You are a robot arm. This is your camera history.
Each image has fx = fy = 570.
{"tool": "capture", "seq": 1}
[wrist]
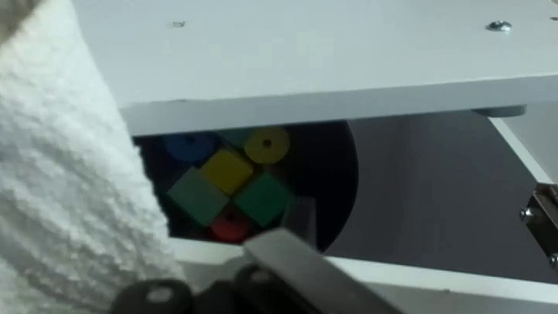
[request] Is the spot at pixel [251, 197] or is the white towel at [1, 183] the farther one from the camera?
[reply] the spot at pixel [251, 197]
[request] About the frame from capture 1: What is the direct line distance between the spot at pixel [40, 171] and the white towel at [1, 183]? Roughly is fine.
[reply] about 8 mm
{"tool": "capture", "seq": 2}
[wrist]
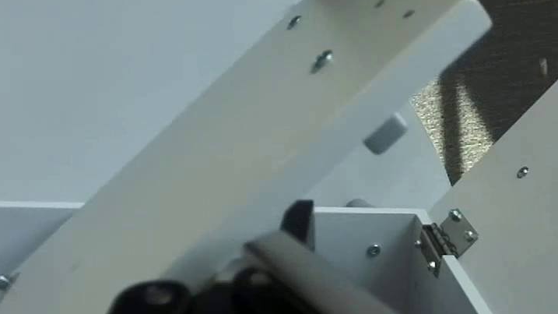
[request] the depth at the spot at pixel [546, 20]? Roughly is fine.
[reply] about 1191 mm
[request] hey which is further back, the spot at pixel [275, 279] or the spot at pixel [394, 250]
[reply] the spot at pixel [394, 250]
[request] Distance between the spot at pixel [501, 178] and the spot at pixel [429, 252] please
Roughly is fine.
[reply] about 75 mm
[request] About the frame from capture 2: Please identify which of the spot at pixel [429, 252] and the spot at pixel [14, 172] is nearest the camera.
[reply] the spot at pixel [429, 252]
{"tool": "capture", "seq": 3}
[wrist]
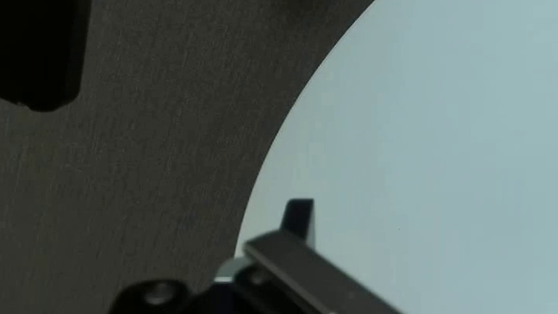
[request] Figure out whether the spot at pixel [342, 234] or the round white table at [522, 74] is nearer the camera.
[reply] the round white table at [522, 74]
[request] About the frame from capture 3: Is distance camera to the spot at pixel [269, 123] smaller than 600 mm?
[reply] no
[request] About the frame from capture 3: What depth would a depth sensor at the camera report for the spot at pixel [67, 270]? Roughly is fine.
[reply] about 1626 mm
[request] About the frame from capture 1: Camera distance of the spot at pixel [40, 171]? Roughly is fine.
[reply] about 130 mm
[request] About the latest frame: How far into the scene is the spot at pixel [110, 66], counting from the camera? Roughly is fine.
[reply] about 1344 mm
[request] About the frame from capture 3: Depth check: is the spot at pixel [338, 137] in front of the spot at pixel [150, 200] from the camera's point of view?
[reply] yes
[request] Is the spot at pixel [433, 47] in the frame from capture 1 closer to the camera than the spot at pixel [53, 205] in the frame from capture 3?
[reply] yes
